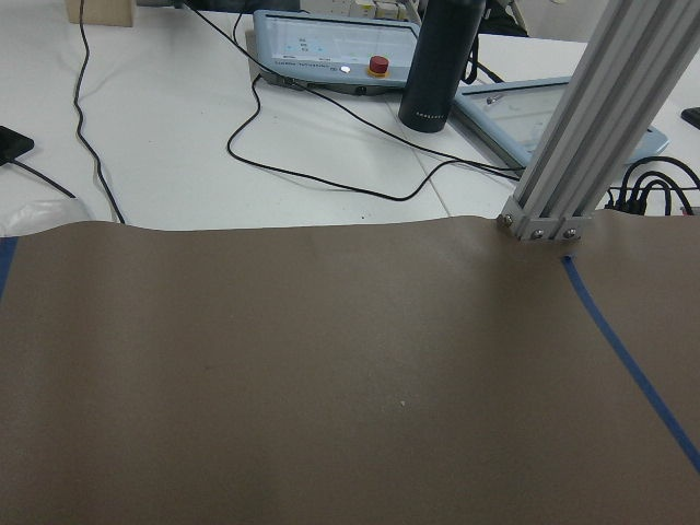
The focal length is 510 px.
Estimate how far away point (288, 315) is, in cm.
33.0
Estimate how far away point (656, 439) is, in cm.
31.2
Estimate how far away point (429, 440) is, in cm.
28.6
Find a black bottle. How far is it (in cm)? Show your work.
Location: (436, 60)
Edge pixels: (414, 56), (464, 69)
Span in pixels = sqrt((464 - 414)**2 + (69 - 56)**2) = 52 px
True span ~ 7.0 cm
Distance from the camera = focal length * true span / span in pixels = 510 * 7.0 / 52 = 68.7 cm
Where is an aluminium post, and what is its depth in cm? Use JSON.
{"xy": [590, 120], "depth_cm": 34.3}
